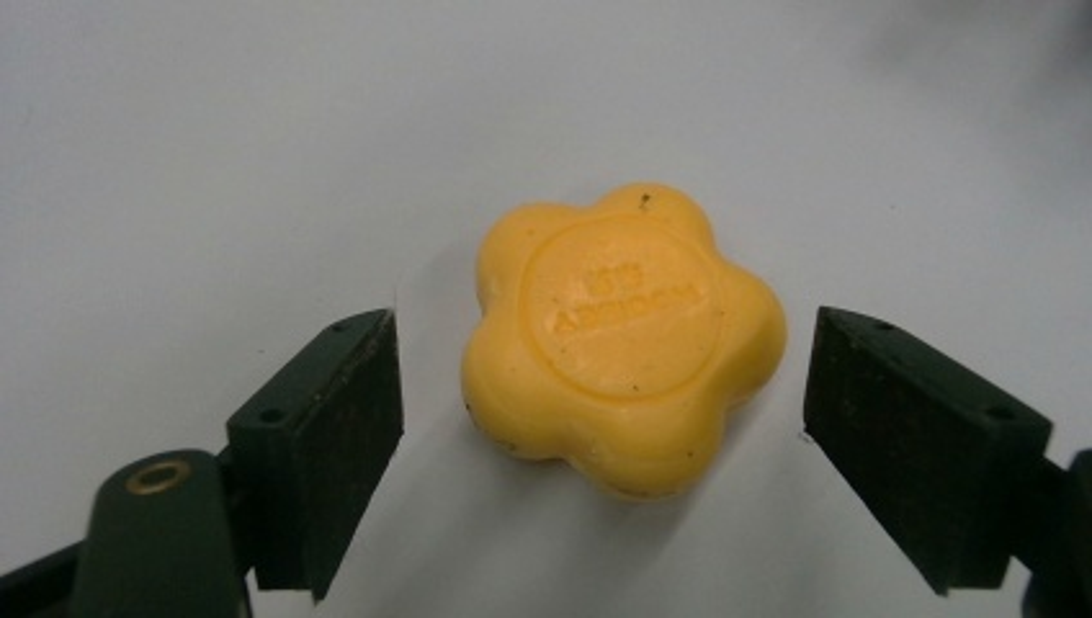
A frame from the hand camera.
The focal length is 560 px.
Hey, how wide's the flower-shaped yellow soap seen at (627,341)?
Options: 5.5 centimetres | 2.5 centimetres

5.5 centimetres

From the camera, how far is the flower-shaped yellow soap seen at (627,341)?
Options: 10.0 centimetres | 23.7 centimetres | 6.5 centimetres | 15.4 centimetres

10.0 centimetres

